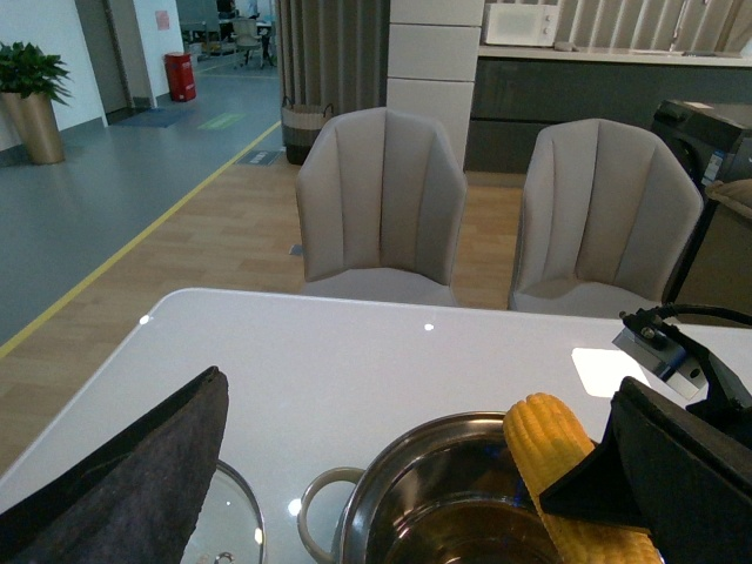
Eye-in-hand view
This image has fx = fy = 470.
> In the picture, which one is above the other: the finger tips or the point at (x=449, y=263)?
the point at (x=449, y=263)
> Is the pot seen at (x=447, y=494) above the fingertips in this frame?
no
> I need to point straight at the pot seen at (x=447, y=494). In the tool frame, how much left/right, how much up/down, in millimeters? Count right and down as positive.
51, 273
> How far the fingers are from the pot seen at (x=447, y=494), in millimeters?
327
